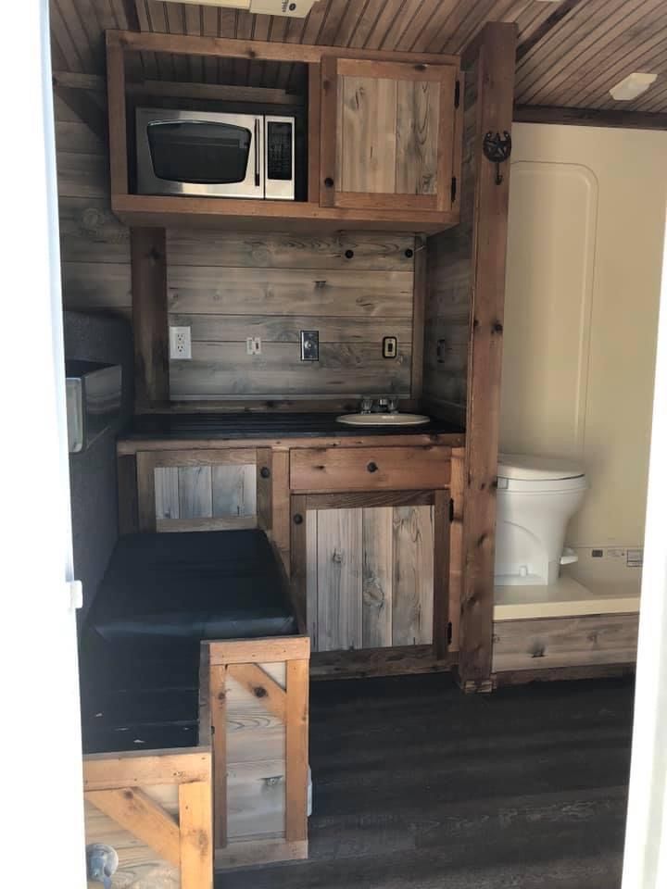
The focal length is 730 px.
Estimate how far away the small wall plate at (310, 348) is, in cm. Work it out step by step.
Endpoints: (309, 330), (309, 362)
Physical span ≈ 13.6 cm
Span in the image = 362 - 330 = 32 px
Distance = focal length × physical span / span in the image = 730 × 13.6 / 32 = 310.2 cm
